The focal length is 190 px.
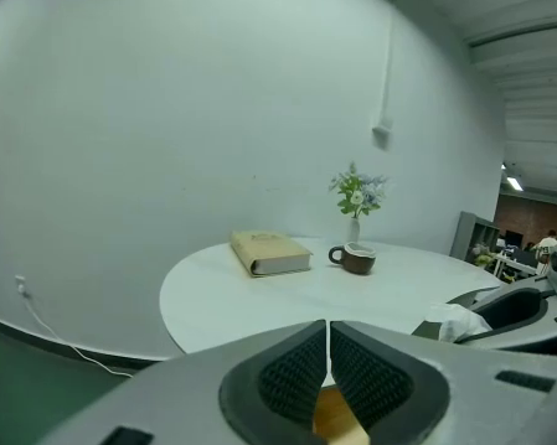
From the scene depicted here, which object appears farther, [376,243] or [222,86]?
[376,243]

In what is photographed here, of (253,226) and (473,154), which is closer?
(253,226)

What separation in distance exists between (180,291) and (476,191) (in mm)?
2074

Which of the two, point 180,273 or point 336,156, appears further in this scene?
point 336,156

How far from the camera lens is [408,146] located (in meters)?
0.81

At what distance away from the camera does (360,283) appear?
1.357 feet

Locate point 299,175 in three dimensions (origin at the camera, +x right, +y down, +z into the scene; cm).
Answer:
(7.9, -18.6, 72.5)

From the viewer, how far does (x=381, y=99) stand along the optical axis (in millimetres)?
727

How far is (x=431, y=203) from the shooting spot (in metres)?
0.93

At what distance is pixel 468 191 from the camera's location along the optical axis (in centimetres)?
102.0

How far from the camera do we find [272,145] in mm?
682

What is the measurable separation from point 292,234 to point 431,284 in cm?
53.8

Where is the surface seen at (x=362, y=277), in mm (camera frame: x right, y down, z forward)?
(220, 147, 448)

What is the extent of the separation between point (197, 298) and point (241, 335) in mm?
117

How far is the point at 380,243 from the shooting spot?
32.54 inches

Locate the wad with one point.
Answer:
(460,321)

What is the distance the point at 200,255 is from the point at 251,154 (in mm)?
394

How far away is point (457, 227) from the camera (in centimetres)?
105.5
